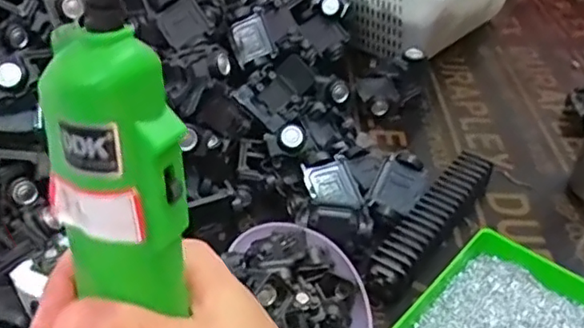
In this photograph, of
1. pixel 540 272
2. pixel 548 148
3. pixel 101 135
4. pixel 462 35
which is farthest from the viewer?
pixel 462 35

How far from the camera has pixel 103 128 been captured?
0.177 m

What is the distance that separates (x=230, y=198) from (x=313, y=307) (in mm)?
131

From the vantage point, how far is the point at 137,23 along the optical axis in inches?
21.66

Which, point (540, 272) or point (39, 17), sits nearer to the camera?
point (540, 272)

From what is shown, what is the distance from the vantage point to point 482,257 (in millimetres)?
459

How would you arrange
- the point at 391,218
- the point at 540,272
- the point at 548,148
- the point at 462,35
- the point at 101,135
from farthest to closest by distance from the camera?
the point at 462,35 > the point at 548,148 > the point at 391,218 > the point at 540,272 > the point at 101,135

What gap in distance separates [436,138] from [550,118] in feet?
0.466

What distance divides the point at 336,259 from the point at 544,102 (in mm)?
379

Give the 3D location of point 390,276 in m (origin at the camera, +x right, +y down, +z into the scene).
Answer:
(0.071, 0.081, 0.439)

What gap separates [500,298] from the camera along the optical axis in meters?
0.422

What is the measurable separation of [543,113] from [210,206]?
40.1 centimetres

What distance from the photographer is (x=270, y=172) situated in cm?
52.5

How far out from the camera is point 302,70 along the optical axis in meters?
0.597

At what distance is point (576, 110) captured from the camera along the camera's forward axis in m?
0.660

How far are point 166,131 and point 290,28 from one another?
1.484 feet

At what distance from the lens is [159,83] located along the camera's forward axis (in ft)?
0.617

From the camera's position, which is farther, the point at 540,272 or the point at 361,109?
the point at 361,109

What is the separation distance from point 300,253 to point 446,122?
289mm

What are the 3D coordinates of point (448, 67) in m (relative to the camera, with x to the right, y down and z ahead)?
(0.195, -0.120, 0.755)

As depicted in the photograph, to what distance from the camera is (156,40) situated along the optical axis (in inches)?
21.49

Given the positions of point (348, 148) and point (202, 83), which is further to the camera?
point (348, 148)

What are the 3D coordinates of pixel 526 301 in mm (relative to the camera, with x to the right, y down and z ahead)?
(163, 95, 422)
